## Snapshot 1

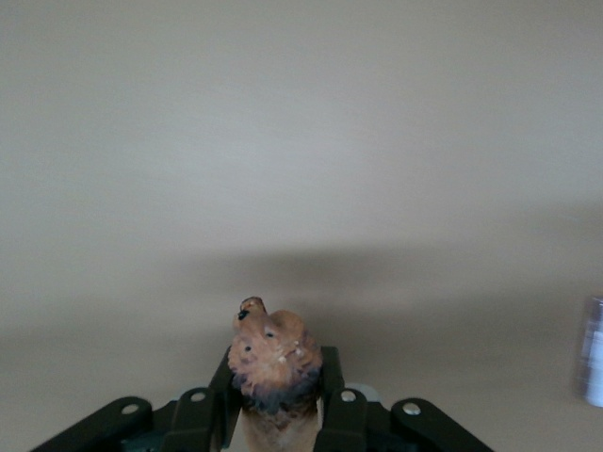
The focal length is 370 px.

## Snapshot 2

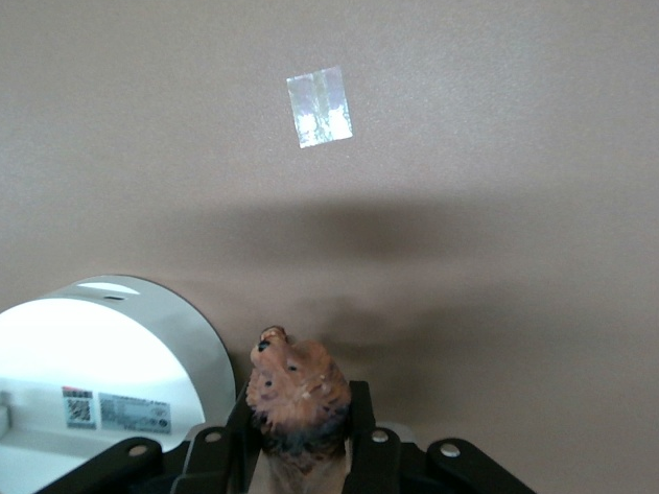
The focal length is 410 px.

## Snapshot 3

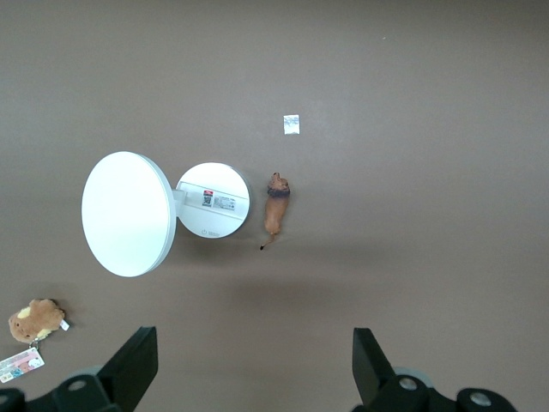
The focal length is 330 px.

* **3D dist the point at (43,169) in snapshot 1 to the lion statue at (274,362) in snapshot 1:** 25.0 cm
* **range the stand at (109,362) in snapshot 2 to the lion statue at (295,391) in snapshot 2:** 9.7 cm
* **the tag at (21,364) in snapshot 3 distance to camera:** 58.2 cm
